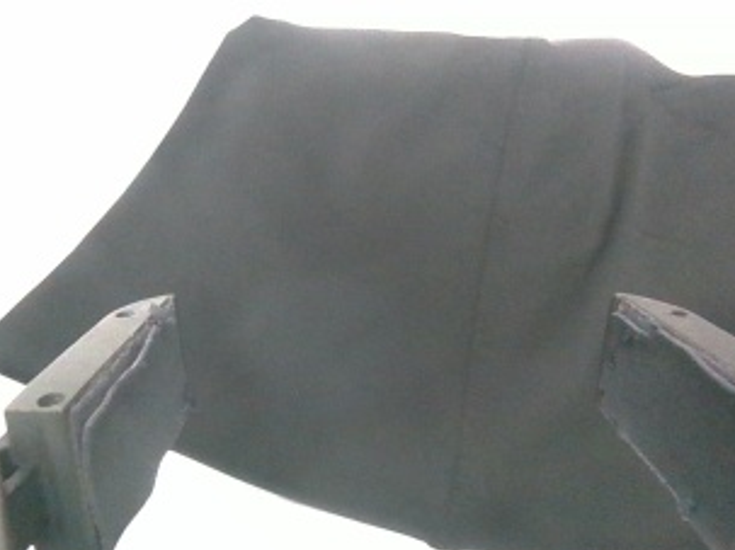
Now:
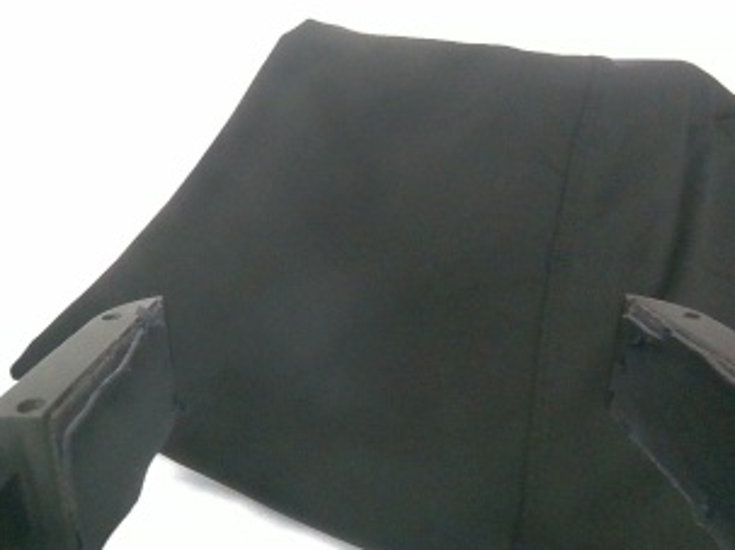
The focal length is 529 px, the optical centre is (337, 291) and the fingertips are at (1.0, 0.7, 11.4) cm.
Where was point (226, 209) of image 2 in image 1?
[181, 198]
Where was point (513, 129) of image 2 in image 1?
[451, 110]
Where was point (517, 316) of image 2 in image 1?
[456, 280]
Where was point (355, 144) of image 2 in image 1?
[300, 132]
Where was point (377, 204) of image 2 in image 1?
[323, 188]
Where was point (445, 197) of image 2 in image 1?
[386, 177]
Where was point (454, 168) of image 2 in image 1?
[395, 149]
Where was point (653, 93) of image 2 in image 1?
[588, 69]
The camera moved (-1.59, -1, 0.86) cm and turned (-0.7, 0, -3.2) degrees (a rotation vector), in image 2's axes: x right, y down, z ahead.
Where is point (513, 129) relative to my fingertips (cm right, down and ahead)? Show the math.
Same point in image 1: (451, 110)
Lens distortion: small
With the camera's turn undone = (451, 110) rotated by (0.7, 0, 3.2) degrees = (462, 109)
Disparity in x = 462 − 513 = -51 px
Pixels from centre = 462 − 337 = 125 px
Depth = (focal length × move right − pixels from centre × move ahead) / disparity = (529 × (-1.59) − 125 × 0.86) / (-51) = (-841.11 − 107.5) / (-51) = -948.61 / (-51) = 18.6 cm
Right of the camera = (x − centre x) × depth / focal length = (513 − 337) × 18.6 / 529 = 6.2 cm
Down from the camera = (y − centre y) × depth / focal length = (129 − 291) × 18.6 / 529 = -5.7 cm
From the fingertips = (right, down, depth) − fingertips = (6.2, -5.7, 18.6) − (1.0, 0.7, 11.4) = (5.2, -6.4, 7.2) cm
Would closing now pinch that exact spot? no
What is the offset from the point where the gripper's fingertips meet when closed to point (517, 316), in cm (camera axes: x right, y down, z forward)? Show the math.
Same point in image 1: (456, 280)
Lens distortion: small
With the camera's turn undone = (456, 280) rotated by (0.7, 0, 3.2) degrees = (457, 280)
Disparity in x = 457 − 517 = -60 px
Pixels from centre = 457 − 337 = 120 px
Depth = (focal length × move right − pixels from centre × move ahead) / disparity = (529 × (-1.59) − 120 × 0.86) / (-60) = (-841.11 − 103.2) / (-60) = -944.31 / (-60) = 15.7 cm
Right of the camera = (x − centre x) × depth / focal length = (517 − 337) × 15.7 / 529 = 5.3 cm
Down from the camera = (y − centre y) × depth / focal length = (316 − 291) × 15.7 / 529 = 0.7 cm
From the fingertips = (right, down, depth) − fingertips = (5.3, 0.7, 15.7) − (1.0, 0.7, 11.4) = (4.3, 0.0, 4.3) cm
Would closing now pinch that exact spot? no
